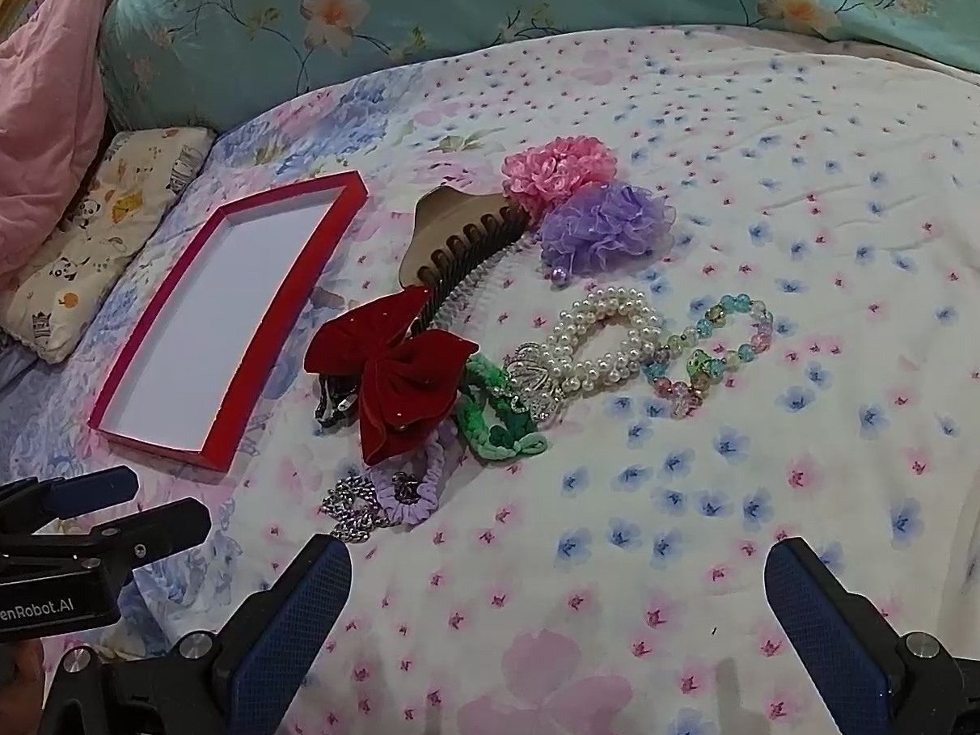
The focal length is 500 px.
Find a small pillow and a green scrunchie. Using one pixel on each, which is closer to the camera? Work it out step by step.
Small pillow: at (164, 166), depth ≈ 53.5 cm
Green scrunchie: at (514, 437), depth ≈ 24.1 cm
Compare the depths: 24.1 < 53.5
Closer to the camera: green scrunchie
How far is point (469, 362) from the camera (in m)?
0.276
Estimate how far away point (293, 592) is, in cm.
8.5
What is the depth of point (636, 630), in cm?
17.1
